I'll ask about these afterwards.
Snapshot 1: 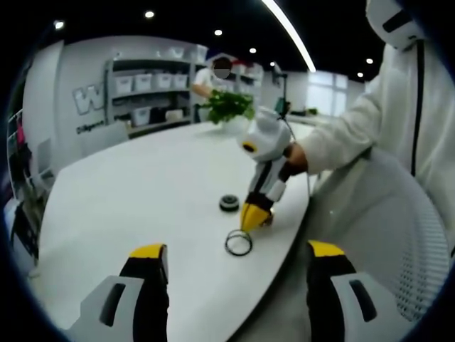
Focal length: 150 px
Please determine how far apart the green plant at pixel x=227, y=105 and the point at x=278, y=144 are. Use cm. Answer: 76.6cm.
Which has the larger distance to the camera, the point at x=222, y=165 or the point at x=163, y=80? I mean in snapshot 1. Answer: The point at x=163, y=80.
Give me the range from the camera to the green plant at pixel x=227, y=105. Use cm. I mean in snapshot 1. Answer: 87.2cm.
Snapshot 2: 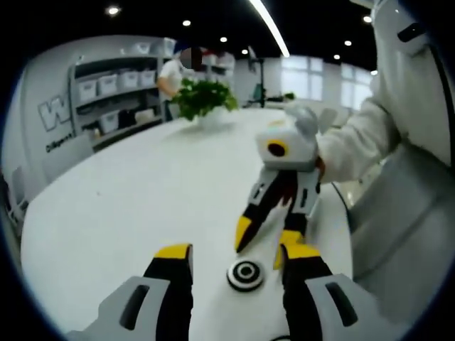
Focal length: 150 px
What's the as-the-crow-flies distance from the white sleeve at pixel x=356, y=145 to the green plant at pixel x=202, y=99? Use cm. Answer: 68.0cm.
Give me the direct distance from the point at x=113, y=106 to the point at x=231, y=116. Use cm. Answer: 209.5cm.
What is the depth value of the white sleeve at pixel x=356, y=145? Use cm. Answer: 20.8cm.
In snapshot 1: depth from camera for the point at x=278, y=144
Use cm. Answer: 22.1cm.
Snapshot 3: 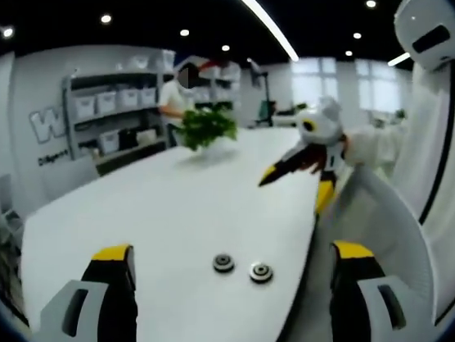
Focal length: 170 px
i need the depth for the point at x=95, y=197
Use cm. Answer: 66.1cm.
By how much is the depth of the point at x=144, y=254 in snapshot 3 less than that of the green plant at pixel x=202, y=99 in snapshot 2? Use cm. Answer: 32.2cm.
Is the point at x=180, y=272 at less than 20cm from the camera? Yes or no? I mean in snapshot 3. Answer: No.
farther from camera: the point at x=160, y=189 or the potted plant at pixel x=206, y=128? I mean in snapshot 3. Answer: The potted plant at pixel x=206, y=128.
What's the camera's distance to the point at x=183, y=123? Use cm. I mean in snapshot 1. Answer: 292.4cm.
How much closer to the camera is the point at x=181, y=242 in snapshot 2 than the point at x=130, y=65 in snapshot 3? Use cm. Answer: 168.4cm.
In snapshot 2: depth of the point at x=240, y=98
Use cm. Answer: 473.2cm.
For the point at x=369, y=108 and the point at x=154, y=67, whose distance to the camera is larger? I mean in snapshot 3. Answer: The point at x=369, y=108.
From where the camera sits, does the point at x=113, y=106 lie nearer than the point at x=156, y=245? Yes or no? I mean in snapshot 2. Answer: No.
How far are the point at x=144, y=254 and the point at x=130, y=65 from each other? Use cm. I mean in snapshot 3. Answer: 259.7cm.
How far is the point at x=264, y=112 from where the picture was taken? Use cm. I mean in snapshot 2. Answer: 144.5cm.
